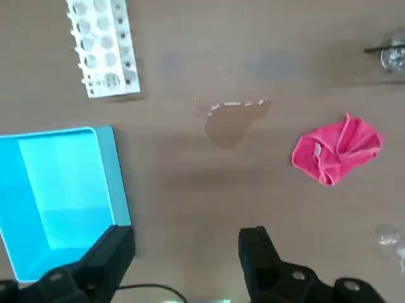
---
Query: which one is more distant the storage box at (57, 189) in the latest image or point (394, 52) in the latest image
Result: The storage box at (57, 189) in the latest image.
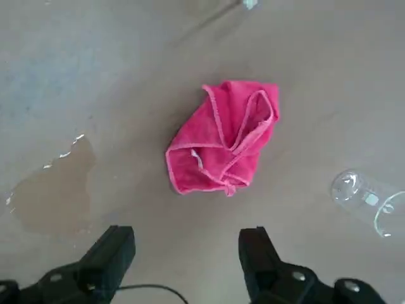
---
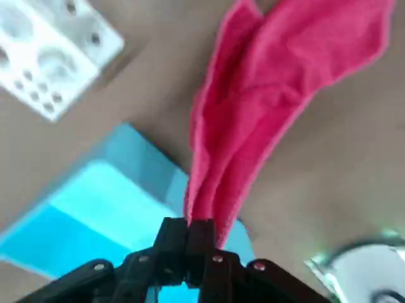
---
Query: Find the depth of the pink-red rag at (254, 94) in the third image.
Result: 29.3 cm.
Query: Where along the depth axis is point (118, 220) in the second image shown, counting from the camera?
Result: 35.4 cm.
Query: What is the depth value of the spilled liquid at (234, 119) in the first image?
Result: 53.3 cm.
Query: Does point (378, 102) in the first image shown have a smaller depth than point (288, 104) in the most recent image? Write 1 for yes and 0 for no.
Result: 0
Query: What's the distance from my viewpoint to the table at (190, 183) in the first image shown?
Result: 57.1 cm.
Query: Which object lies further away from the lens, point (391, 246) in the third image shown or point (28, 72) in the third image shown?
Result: Point (391, 246) in the third image shown.
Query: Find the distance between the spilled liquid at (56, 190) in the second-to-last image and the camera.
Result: 31.6 cm.
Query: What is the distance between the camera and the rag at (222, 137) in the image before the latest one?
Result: 33.5 cm.
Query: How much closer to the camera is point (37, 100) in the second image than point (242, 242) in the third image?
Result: 12.3 cm.
